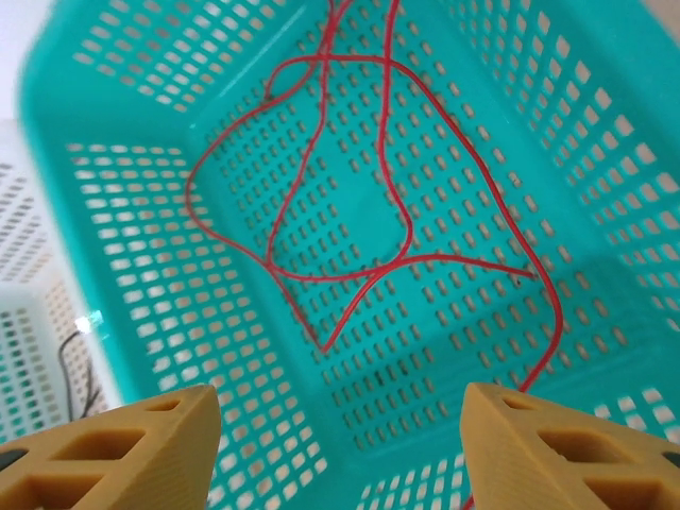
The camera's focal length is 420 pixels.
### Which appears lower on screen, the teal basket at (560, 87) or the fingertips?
the fingertips

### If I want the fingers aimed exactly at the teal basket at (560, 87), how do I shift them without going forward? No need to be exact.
right: 79mm and up: 58mm

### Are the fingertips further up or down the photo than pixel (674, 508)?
up

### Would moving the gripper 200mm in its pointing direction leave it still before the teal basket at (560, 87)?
no

